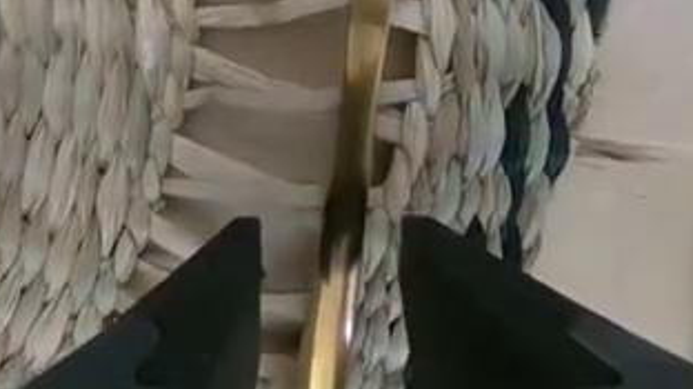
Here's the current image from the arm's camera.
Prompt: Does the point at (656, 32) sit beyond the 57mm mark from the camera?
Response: Yes

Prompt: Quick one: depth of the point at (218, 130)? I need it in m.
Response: Around 0.110m

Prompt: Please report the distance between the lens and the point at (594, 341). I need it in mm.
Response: Around 71mm

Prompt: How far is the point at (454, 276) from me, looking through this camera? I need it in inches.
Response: Around 3.4in

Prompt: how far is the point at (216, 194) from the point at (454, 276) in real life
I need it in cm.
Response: Around 4.4cm

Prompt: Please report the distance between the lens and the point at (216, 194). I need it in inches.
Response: Around 4.5in

